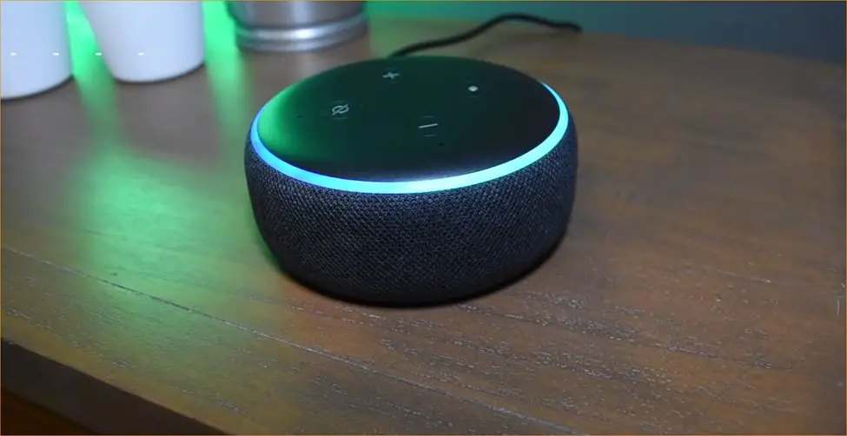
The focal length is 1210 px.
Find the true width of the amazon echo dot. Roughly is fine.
0.10m

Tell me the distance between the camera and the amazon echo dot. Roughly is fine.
0.35m

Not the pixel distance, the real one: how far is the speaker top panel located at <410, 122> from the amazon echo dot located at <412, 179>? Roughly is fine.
0.04m

